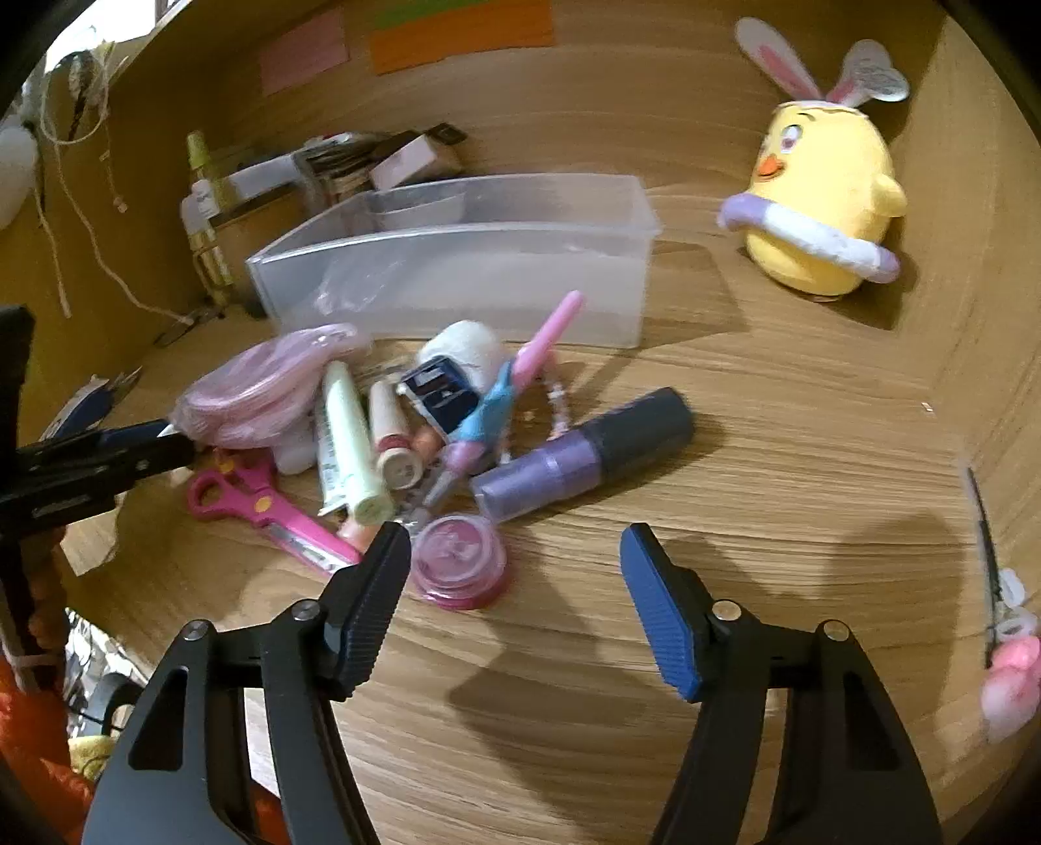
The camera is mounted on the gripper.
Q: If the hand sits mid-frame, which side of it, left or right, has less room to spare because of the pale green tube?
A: left
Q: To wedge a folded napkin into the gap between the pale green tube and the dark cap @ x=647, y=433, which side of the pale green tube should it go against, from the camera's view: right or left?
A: right
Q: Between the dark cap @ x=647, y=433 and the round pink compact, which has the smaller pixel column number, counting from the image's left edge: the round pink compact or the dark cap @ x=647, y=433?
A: the round pink compact
